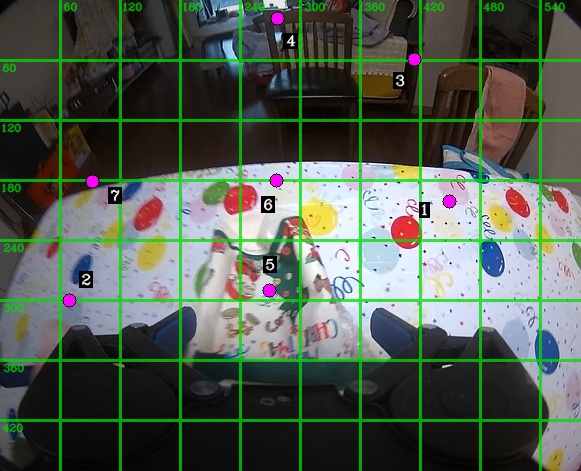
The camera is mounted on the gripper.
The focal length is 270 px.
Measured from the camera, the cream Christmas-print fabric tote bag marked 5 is 220 millimetres away.
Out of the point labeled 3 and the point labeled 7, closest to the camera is the point labeled 3.
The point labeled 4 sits 965 millimetres from the camera.
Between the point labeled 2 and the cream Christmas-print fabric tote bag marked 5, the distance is 254 millimetres.
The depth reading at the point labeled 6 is 307 millimetres.
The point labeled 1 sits 267 millimetres from the camera.
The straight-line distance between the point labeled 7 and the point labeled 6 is 1900 millimetres.
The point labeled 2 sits 249 millimetres from the camera.
